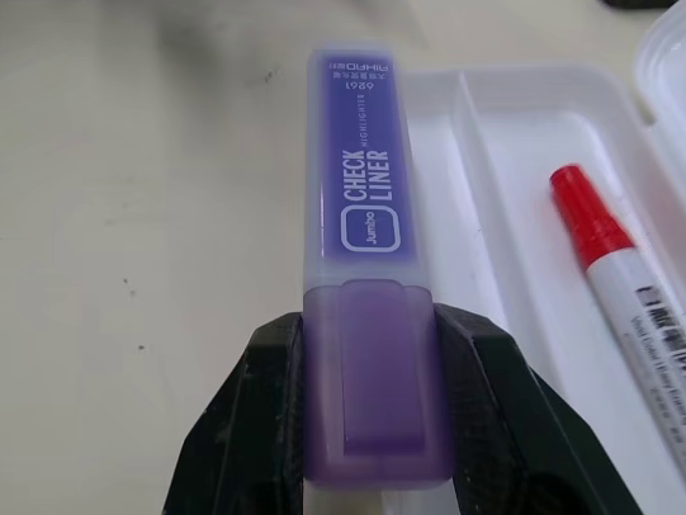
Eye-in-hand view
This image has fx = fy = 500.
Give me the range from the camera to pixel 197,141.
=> Pixel 197,141 sits about 0.170 metres away.
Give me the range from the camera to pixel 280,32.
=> Pixel 280,32 sits about 0.203 metres away.
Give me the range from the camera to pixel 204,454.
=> Pixel 204,454 sits about 0.062 metres away.
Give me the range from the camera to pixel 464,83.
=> Pixel 464,83 sits about 0.171 metres away.
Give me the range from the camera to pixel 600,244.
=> Pixel 600,244 sits about 0.138 metres away.
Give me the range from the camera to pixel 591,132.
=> Pixel 591,132 sits about 0.169 metres away.
